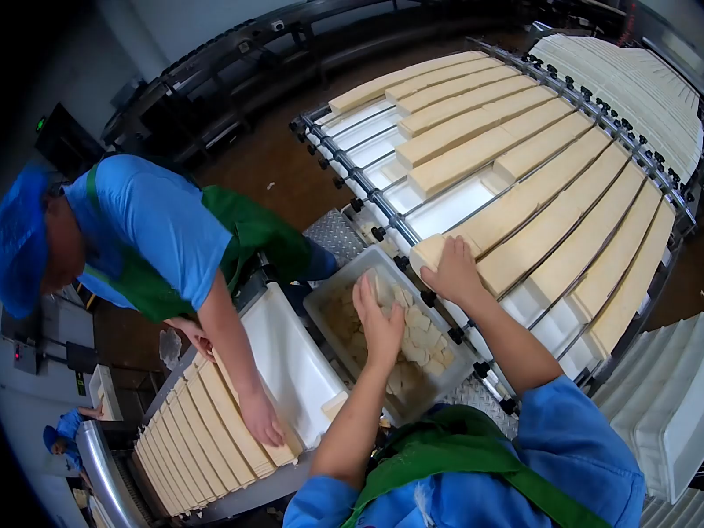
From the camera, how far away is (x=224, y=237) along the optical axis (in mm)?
492

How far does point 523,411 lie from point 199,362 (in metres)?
0.802

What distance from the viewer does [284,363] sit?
2.078ft

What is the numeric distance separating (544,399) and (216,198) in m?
0.817

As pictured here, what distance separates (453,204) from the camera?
61.4 centimetres

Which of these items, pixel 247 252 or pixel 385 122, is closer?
pixel 247 252

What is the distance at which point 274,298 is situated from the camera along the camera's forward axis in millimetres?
697

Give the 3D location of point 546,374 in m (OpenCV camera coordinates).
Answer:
(0.271, 0.157, 0.286)

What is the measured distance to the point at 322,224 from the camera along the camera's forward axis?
178.6 centimetres

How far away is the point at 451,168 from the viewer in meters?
0.597

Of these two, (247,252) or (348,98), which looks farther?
(348,98)

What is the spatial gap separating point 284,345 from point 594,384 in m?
0.771

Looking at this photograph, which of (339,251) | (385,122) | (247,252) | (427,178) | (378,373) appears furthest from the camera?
(339,251)

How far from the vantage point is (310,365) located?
0.605 m

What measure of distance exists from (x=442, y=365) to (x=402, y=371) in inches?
6.74

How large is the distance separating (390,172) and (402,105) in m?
0.268

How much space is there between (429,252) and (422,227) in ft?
0.459

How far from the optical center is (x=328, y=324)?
1194 millimetres

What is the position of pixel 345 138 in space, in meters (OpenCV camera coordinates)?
(-0.030, -0.407, 0.816)

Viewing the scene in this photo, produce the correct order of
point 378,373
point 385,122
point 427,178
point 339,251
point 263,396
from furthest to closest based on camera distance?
point 339,251 > point 385,122 > point 427,178 > point 263,396 > point 378,373

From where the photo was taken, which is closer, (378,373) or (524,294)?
(378,373)

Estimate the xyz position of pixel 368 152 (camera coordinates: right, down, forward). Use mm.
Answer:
(40, -326, 745)

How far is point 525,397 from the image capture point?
0.297 metres
